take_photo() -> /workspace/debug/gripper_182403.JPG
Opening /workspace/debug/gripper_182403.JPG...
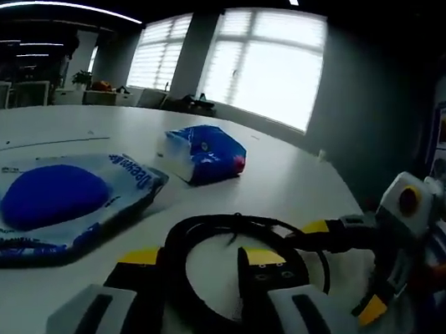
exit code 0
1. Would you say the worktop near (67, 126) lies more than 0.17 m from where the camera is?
Yes
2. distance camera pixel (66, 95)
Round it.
Looks like 1.8 m.
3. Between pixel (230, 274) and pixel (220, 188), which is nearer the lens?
Pixel (230, 274) is the nearer one.
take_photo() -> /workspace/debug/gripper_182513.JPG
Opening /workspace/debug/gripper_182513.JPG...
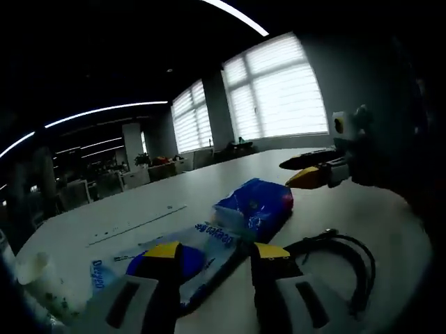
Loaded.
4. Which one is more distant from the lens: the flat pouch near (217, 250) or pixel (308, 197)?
Pixel (308, 197) is deeper.
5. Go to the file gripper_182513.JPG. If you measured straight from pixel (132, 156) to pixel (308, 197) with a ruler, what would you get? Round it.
About 6.0 m.
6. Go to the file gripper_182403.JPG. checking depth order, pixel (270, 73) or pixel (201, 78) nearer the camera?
Should be pixel (270, 73).
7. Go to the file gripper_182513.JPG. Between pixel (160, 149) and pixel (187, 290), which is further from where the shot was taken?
Pixel (160, 149) is more distant.
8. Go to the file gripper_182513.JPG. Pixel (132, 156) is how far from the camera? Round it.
The camera is 5.0 m from pixel (132, 156).
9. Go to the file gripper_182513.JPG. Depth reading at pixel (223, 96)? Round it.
Around 2.8 m.
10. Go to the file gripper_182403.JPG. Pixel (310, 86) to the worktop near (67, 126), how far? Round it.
roughly 2.3 m
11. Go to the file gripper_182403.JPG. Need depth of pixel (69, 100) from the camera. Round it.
Roughly 1.9 m from the viewpoint.
